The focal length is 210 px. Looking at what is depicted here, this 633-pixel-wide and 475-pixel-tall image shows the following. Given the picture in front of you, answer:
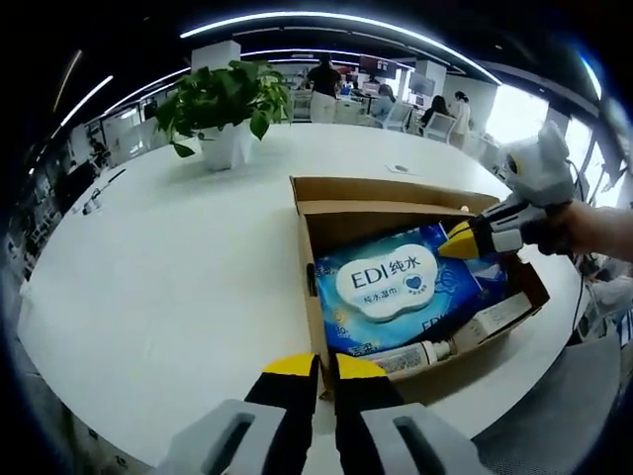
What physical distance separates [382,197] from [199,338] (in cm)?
35.4

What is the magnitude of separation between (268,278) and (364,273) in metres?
0.12

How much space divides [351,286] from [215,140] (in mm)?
460

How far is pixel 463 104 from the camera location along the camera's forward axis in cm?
197.6

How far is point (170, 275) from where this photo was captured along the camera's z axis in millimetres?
237

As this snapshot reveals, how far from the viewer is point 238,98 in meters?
0.32

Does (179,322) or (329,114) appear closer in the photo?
(179,322)

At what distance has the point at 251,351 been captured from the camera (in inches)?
7.38

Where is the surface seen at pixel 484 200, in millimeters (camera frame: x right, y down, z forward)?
(266, -97, 267)

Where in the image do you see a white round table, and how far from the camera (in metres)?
(178, 286), 0.228 metres

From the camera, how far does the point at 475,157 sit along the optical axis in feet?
9.92

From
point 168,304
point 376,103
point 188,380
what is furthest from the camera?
point 376,103

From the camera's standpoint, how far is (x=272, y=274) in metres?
0.26

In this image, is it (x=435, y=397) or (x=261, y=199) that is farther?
(x=261, y=199)

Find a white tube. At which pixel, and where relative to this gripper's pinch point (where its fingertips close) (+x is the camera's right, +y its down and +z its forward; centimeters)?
(420, 354), offset (9.1, 4.0, 4.1)

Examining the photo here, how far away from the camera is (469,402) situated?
0.15 m

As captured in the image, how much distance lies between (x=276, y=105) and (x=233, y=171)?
0.658ft

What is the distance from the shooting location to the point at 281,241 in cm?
29.7

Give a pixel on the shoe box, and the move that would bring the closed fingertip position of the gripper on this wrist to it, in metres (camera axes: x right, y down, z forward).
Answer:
(315, 297), offset (-0.005, -0.024, 0.013)

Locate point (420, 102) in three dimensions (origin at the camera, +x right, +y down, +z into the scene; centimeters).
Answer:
(160.0, -262.6, 252.4)
